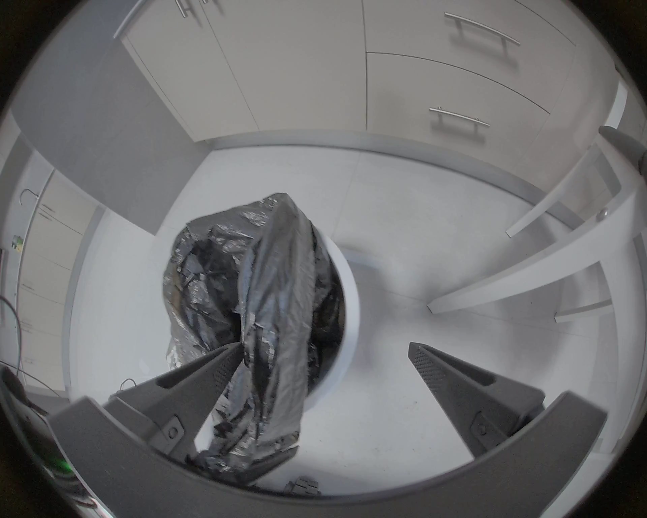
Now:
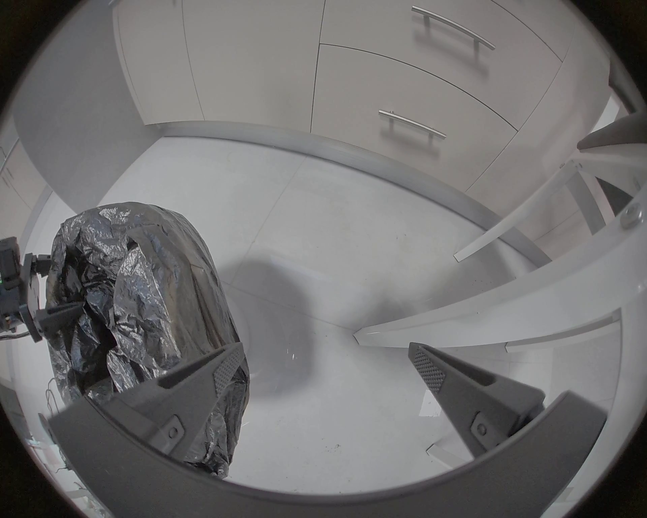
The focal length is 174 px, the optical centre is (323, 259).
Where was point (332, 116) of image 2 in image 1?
[385, 115]
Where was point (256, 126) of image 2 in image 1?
[311, 130]
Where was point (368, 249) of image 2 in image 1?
[431, 232]
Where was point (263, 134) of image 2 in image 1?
[318, 136]
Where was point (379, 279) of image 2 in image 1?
[443, 257]
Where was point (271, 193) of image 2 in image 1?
[339, 189]
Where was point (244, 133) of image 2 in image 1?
[299, 136]
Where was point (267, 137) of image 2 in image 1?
[321, 138]
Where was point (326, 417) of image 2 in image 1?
[406, 376]
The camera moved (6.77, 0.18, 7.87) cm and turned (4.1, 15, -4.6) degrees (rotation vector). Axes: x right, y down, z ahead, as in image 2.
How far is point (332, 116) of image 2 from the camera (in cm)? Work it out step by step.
Match in image 1: (385, 115)
Lens distortion: too large to triangulate
Depth by eye: about 34.8 cm
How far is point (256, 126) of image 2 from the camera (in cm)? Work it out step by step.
Match in image 1: (311, 130)
Lens distortion: too large to triangulate
Depth by eye: about 45.7 cm
